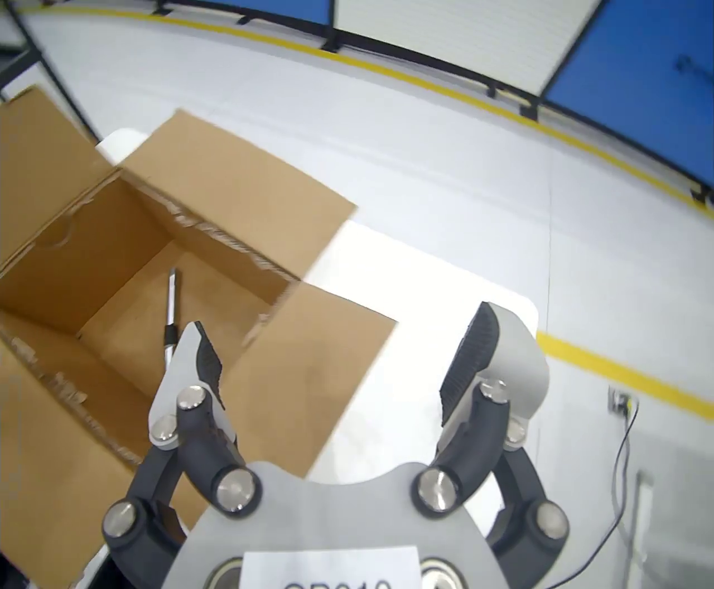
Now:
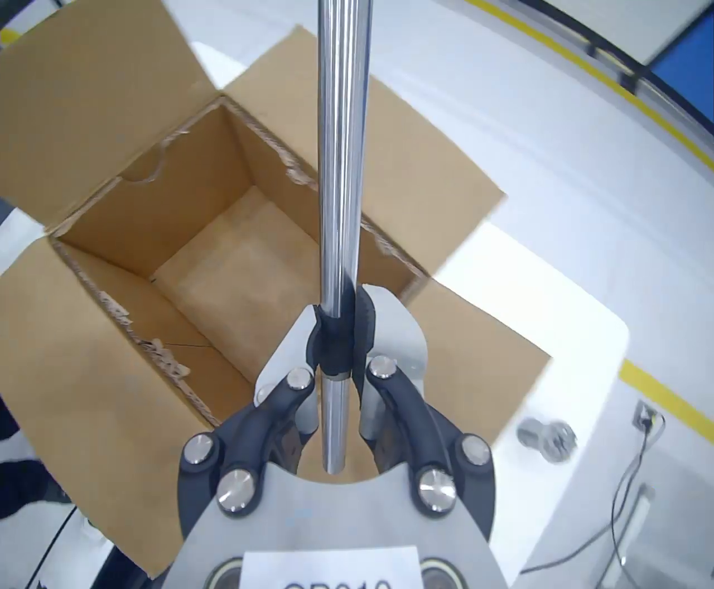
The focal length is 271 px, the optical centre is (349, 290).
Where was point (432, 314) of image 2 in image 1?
[298, 309]
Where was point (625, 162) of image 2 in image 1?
[536, 174]
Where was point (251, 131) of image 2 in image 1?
[144, 192]
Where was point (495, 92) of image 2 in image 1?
[411, 139]
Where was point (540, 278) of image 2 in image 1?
[442, 276]
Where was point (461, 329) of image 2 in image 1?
[322, 315]
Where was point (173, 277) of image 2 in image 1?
[96, 332]
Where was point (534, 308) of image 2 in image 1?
[440, 303]
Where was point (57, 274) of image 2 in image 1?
out of view
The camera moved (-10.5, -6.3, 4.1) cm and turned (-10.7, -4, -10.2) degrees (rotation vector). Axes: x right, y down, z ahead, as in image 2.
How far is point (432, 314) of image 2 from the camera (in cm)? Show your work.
Same point in image 1: (298, 309)
Lens distortion: small
With the camera's turn undone = (298, 309) rotated by (10.7, 4, 10.2) degrees = (319, 251)
Parallax in x = 319 - 432 = -113 px
Pixels from centre = 319 - 349 = -30 px
Depth = (focal length · move right - pixels from centre · move ahead) / parallax = (271 · (-10.5) - (-30) · 4.1) / (-113) = (-2845.5 - (-123)) / (-113) = -2722.5 / (-113) = 24.1 cm
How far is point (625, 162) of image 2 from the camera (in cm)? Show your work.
Same point in image 1: (536, 174)
Lens distortion: too large to triangulate
Depth by eye ≈ 130.8 cm
